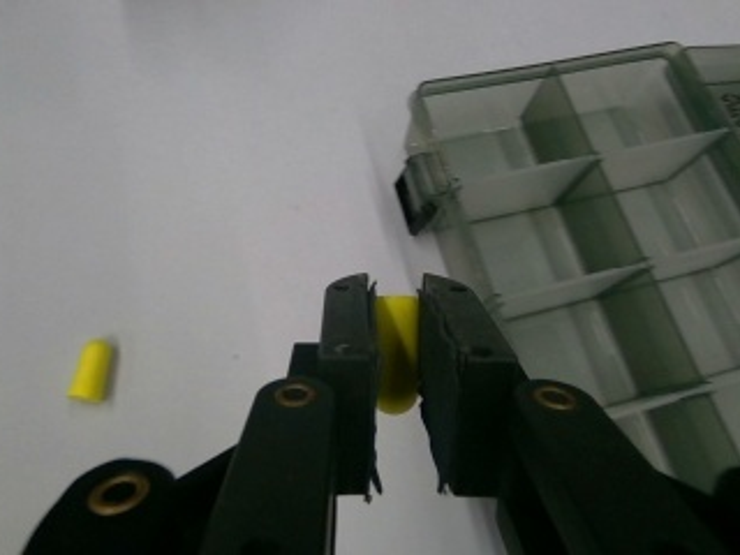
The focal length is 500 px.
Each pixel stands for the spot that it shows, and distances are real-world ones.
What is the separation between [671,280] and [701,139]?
0.06 metres

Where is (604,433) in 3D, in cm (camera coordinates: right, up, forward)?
(2.8, -1.9, 6.2)

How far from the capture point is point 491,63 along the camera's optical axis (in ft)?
0.89

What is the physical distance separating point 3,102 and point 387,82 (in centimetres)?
19.3

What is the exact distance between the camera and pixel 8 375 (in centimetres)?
19.5

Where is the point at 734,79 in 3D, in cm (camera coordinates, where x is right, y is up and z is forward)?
(18.4, 10.0, 26.4)

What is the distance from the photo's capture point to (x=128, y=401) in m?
0.20

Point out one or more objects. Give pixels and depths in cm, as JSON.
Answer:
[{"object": "small yellow cylinder", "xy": [396, 366], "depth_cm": 9.1}]

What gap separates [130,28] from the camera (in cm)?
25.9

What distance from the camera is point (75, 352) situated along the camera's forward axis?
20.1cm

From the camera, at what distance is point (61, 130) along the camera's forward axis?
235mm

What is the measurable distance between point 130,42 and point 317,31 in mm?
99

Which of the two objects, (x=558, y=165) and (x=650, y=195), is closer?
(x=558, y=165)

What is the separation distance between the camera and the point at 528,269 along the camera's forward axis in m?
0.23

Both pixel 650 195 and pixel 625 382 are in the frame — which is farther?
pixel 650 195

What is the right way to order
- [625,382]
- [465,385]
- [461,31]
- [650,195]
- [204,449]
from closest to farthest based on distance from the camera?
[465,385], [204,449], [625,382], [650,195], [461,31]

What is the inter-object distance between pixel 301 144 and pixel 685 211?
7.45 inches

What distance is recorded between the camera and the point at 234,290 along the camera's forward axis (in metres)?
0.22
